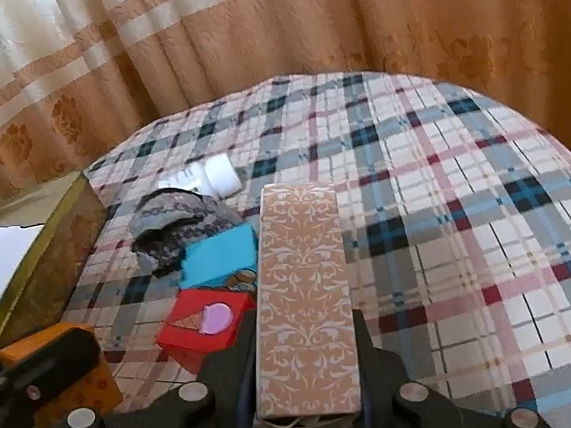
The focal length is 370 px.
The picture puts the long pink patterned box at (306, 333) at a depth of 9cm.
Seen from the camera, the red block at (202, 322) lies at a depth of 15cm.
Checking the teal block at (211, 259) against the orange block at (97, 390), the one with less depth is the orange block.
